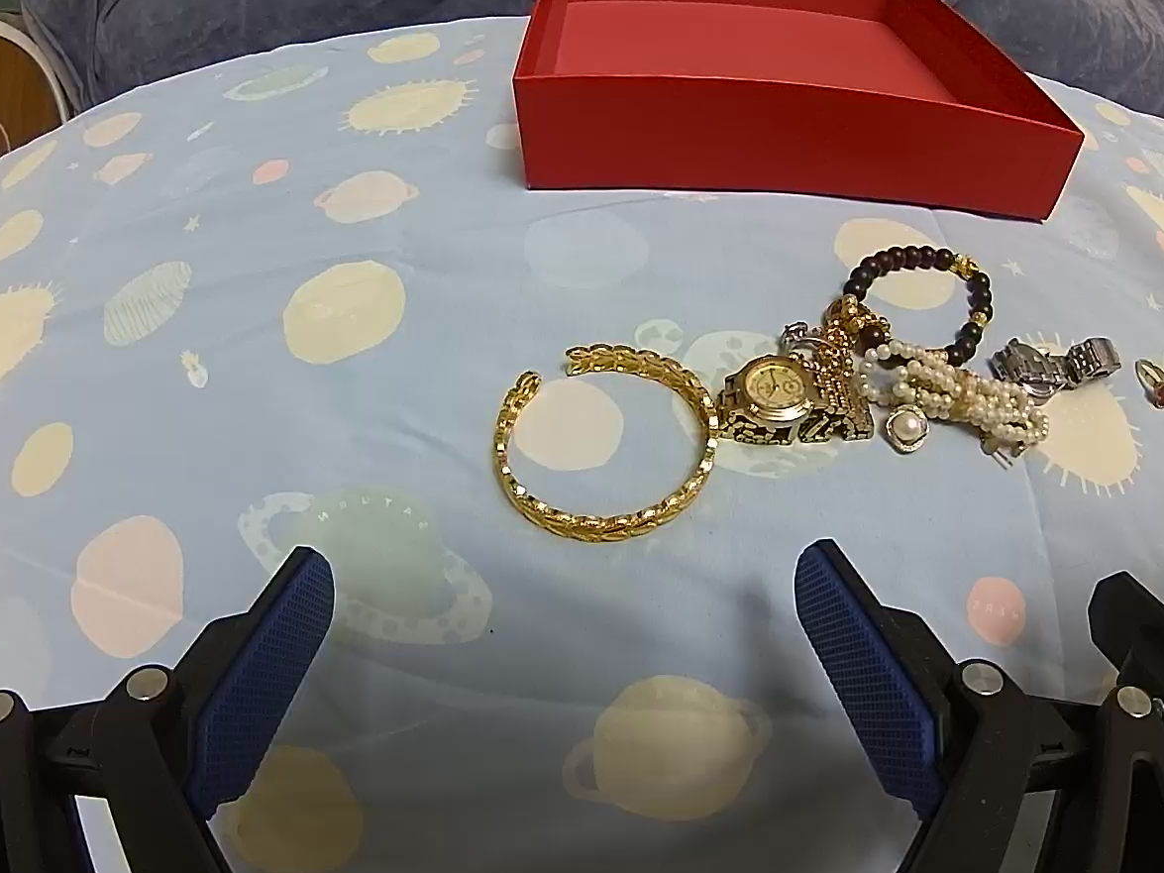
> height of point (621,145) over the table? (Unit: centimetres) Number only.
2.0
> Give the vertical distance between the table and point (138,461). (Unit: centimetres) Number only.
0.0
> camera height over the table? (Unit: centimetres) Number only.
14.0
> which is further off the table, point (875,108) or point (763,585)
point (875,108)
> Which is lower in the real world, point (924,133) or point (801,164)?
point (801,164)
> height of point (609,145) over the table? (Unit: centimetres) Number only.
2.0
